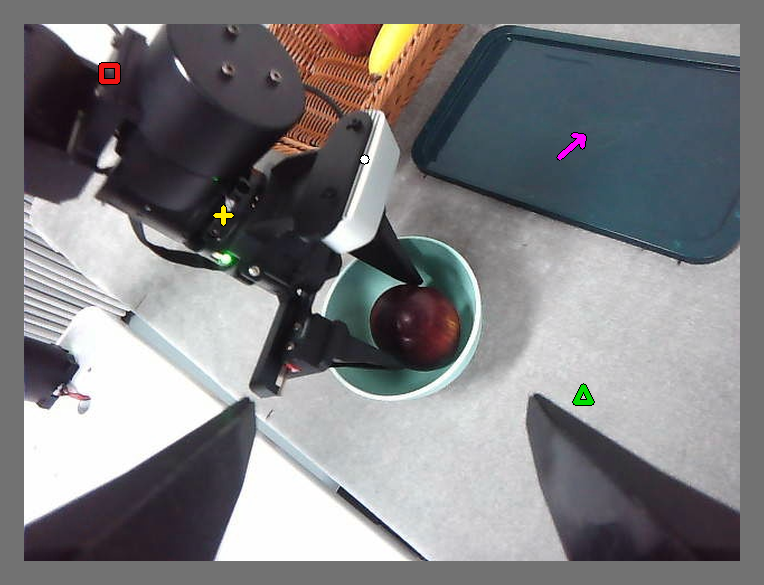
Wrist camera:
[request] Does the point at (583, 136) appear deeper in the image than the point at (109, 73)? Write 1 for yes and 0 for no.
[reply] 1
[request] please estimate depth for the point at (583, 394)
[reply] Measured from the camera, the point at (583, 394) is 13.0 inches away.
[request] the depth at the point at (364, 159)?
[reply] The photo places the point at (364, 159) at a depth of 9.0 inches.
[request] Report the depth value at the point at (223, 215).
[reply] The depth of the point at (223, 215) is 9.5 inches.
